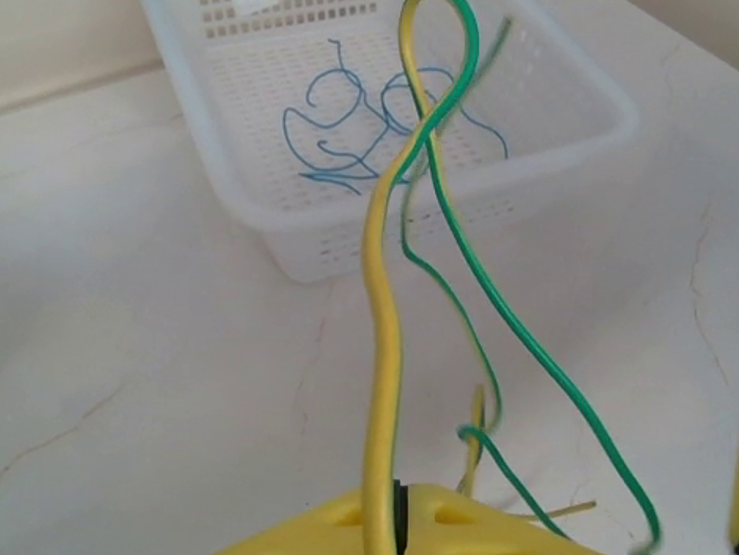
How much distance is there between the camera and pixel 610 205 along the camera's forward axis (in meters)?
0.48

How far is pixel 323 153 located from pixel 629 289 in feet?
0.81

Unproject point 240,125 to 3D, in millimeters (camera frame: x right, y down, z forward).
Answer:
(-103, -121, 499)

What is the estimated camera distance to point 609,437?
0.35 m

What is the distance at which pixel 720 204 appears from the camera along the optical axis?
0.48 metres

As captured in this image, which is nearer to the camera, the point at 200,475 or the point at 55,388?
the point at 200,475

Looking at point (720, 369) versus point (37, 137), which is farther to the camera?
point (37, 137)

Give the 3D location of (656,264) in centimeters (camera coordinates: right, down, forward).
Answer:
(20.8, -1.0, 44.1)

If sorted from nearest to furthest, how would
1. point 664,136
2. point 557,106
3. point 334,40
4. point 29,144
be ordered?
1. point 557,106
2. point 29,144
3. point 664,136
4. point 334,40

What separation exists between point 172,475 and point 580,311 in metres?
0.27

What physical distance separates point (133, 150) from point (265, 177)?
0.357ft

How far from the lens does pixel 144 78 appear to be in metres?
0.54

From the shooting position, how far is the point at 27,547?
1.001ft

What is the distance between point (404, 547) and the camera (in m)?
0.07

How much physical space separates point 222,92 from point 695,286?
400mm

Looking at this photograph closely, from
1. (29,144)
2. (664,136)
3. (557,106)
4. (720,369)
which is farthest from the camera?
(664,136)

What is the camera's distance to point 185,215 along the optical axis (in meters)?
0.45

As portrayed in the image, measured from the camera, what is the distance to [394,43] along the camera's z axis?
583 mm

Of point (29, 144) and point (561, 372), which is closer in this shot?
point (561, 372)

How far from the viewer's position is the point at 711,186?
49.6 centimetres

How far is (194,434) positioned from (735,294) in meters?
0.37

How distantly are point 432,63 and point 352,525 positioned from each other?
1.738 ft

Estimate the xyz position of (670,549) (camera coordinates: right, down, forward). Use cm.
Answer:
(15.9, 14.4, 31.8)
